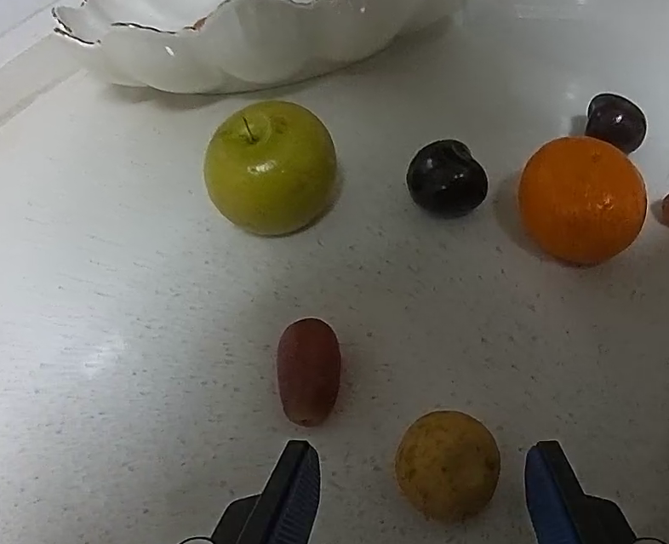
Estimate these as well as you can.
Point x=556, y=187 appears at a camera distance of 0.15 metres.
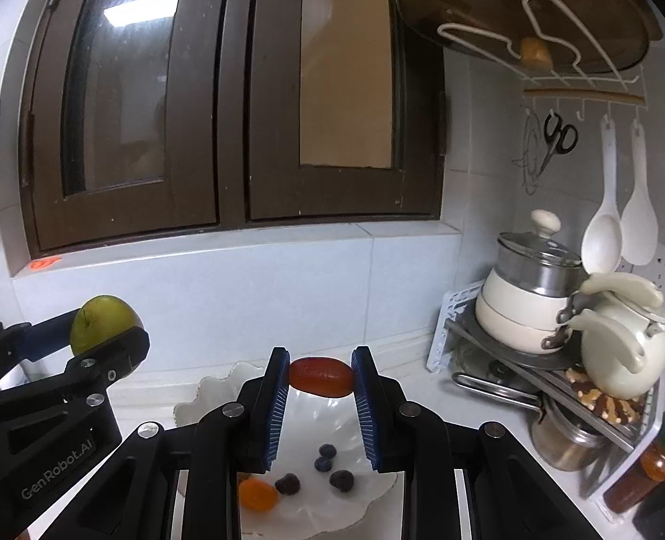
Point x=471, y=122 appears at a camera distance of 0.41 metres.
